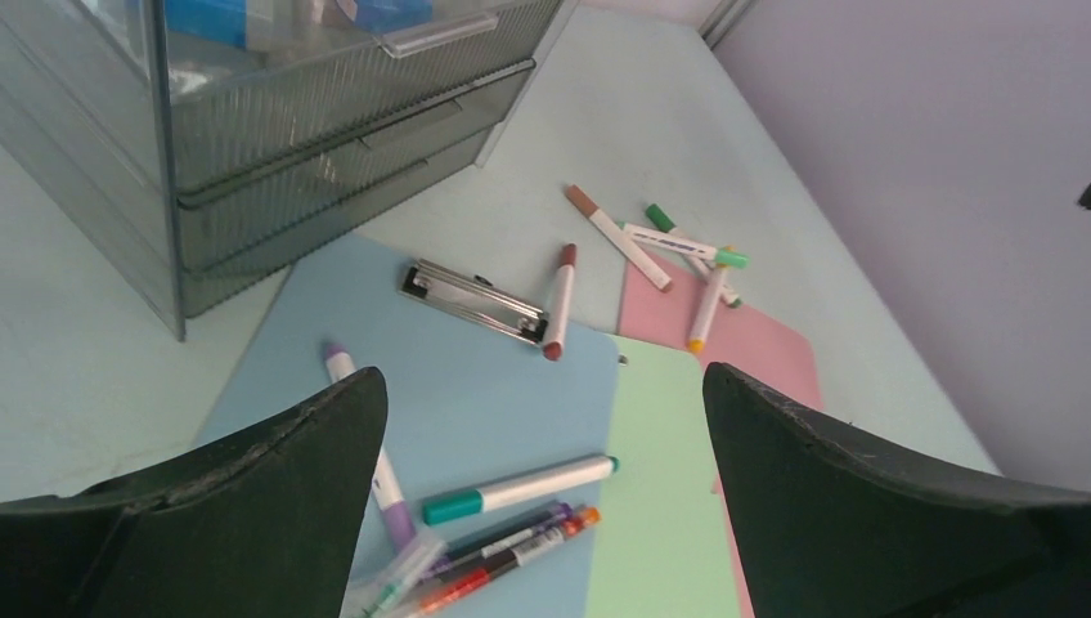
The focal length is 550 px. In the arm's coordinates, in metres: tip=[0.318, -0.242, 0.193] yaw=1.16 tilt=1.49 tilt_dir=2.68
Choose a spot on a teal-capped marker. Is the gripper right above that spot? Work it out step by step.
Teal-capped marker: at (539, 483)
Going straight down, the gripper lands at: (390, 517)
Gap right in the image: about 0.080 m
Gap up in the image: about 0.026 m
Image right, in the arm's axes = (cos(yaw), sin(yaw)) = (cos(1.16), sin(1.16)) = (0.399, 0.917)
Image up, in the arm's axes = (-sin(yaw), cos(yaw)) = (-0.917, 0.399)
Move = gap right * image right + gap up * image up = 0.080 * (0.399, 0.917) + 0.026 * (-0.917, 0.399) = (0.008, 0.084) m
Goal = tip + move = (0.318, -0.242) + (0.008, 0.084) = (0.326, -0.158) m
Length of the move = sqrt(0.008^2 + 0.084^2) = 0.084 m
Lined up (within 0.02 m)? 0.084 >= 0.02, so no
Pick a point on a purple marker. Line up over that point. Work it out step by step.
Purple marker: at (339, 361)
Going straight down, the gripper lands at: (390, 517)
Gap right in the image: about -0.041 m
Gap up in the image: about 0.078 m
Image right, in the arm's axes = (cos(yaw), sin(yaw)) = (cos(1.16), sin(1.16)) = (0.399, 0.917)
Image up, in the arm's axes = (-sin(yaw), cos(yaw)) = (-0.917, 0.399)
Move = gap right * image right + gap up * image up = -0.041 * (0.399, 0.917) + 0.078 * (-0.917, 0.399) = (-0.088, -0.006) m
Goal = tip + move = (0.318, -0.242) + (-0.088, -0.006) = (0.230, -0.248) m
Length of the move = sqrt((-0.088)^2 + (-0.006)^2) = 0.088 m
Lined up already (within 0.02 m)? 0.088 >= 0.02, so no
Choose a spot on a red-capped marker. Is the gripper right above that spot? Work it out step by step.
Red-capped marker: at (566, 269)
Going straight down, the gripper lands at: (390, 517)
Gap right in the image: about 0.101 m
Gap up in the image: about 0.187 m
Image right, in the arm's axes = (cos(yaw), sin(yaw)) = (cos(1.16), sin(1.16)) = (0.399, 0.917)
Image up, in the arm's axes = (-sin(yaw), cos(yaw)) = (-0.917, 0.399)
Move = gap right * image right + gap up * image up = 0.101 * (0.399, 0.917) + 0.187 * (-0.917, 0.399) = (-0.131, 0.167) m
Goal = tip + move = (0.318, -0.242) + (-0.131, 0.167) = (0.187, -0.075) m
Length of the move = sqrt((-0.131)^2 + 0.167^2) = 0.212 m
Lined up (within 0.02 m)? 0.212 >= 0.02, so no
